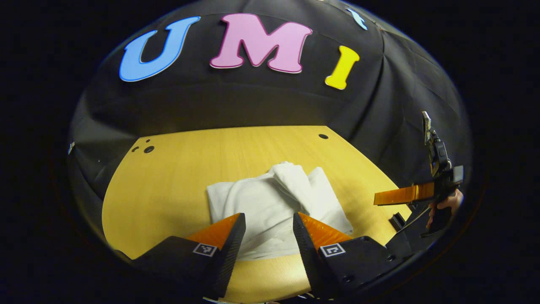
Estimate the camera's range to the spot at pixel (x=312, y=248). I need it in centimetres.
about 7.1 cm
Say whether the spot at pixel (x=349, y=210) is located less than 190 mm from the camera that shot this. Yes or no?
no
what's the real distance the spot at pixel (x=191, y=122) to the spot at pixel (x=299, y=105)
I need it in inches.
about 19.6 in
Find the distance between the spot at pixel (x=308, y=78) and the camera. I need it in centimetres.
about 45.2 cm
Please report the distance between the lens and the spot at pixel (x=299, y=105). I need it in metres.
about 0.582 m
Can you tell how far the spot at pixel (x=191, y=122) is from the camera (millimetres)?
about 500 mm
